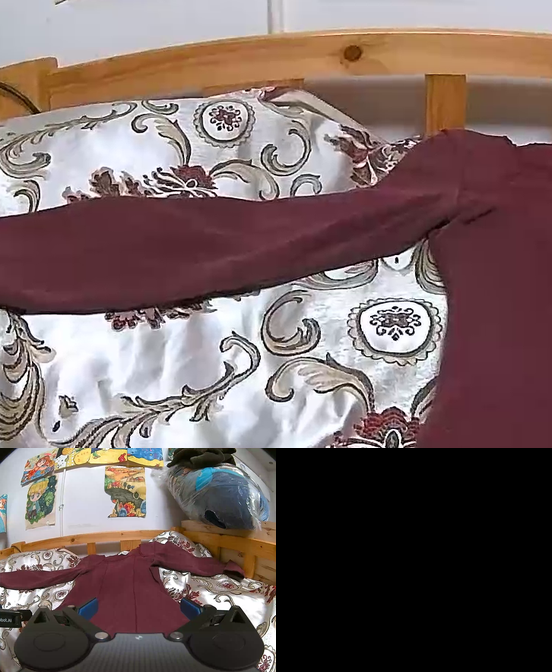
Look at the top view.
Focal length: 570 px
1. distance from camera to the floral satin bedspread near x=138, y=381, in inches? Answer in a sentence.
The distance between the lens and the floral satin bedspread near x=138, y=381 is 13.5 in.
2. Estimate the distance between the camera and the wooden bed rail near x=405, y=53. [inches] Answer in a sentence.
The distance from the camera to the wooden bed rail near x=405, y=53 comes out to 24.3 in.
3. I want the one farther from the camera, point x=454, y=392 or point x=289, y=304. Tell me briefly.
For point x=454, y=392 versus point x=289, y=304, the deeper object is point x=289, y=304.
